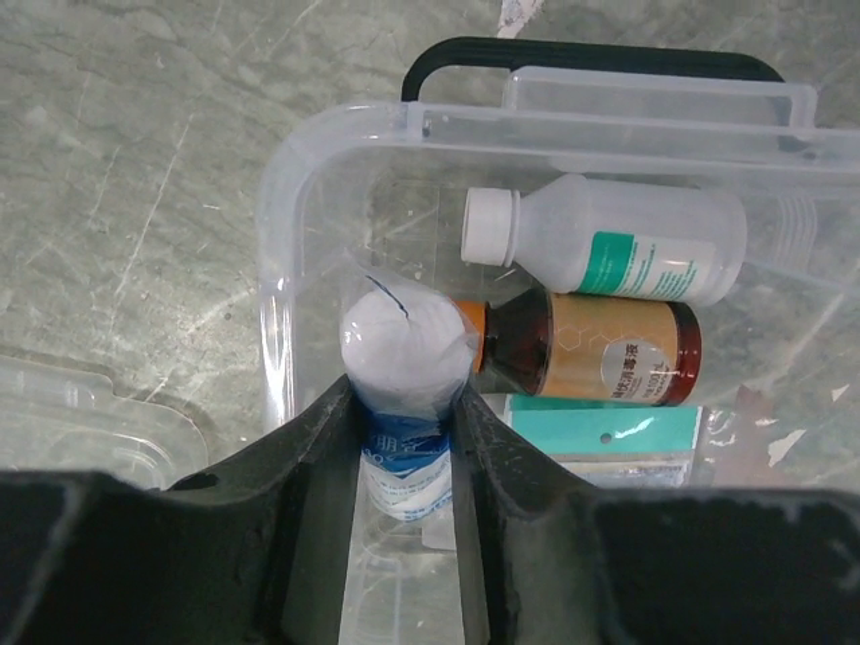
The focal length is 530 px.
Estimate the actual length of the white bottle at 618,241. Use centimetres. Round it. Number only.
Answer: 10
The white bottle at 618,241: how wide (centimetres)? Round it. Number only.
Answer: 4
Estimate, in the real 3D scene, the distance from the blue label at 407,441 to the brown bottle at 591,347. Use centimetres. Round it. Number only.
Answer: 9
What depth does the camera see the white bottle at 618,241 at (centimetres)? Round it. Number only.
Answer: 19
Distance from the white bottle at 618,241 to the teal packet at 606,433 (centimetres)? Round it. Number only.
Answer: 8
Which is nearest the camera out of the brown bottle at 591,347 and the blue label?
Answer: blue label
